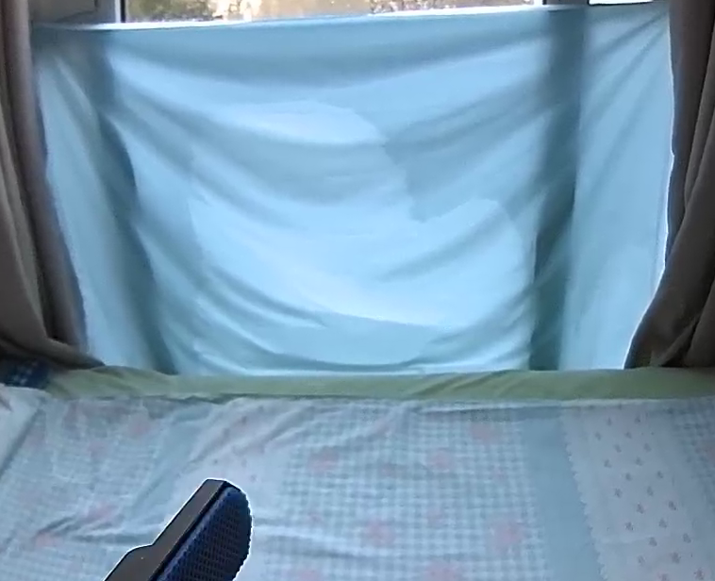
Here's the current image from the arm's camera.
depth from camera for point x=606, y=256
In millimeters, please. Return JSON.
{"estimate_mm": 1110}
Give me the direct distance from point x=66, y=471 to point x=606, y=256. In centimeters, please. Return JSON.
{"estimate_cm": 111.0}
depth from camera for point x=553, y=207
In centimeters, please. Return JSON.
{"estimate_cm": 107.7}
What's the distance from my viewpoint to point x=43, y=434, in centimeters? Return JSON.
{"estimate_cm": 96.5}
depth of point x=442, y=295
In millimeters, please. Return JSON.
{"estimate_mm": 1211}
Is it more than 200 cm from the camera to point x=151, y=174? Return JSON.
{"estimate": false}
